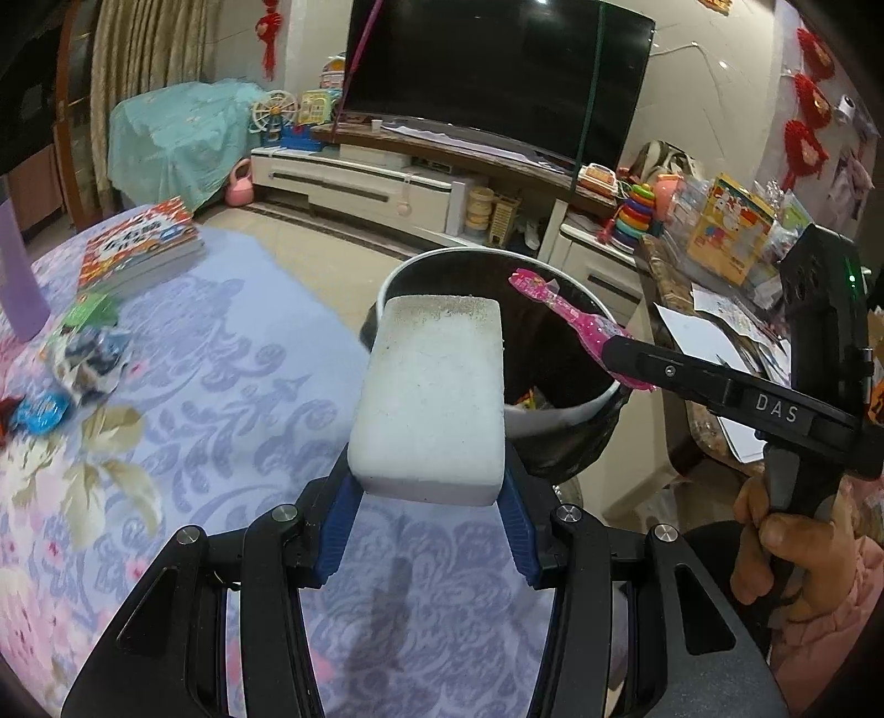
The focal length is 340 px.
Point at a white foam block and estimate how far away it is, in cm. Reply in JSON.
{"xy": [434, 398], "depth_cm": 10.4}
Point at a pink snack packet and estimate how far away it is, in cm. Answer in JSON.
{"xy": [595, 334], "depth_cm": 15.5}
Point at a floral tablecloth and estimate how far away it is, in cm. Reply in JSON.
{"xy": [210, 398], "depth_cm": 18.6}
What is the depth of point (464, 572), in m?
0.14
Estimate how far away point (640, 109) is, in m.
0.82
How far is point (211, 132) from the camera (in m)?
1.16
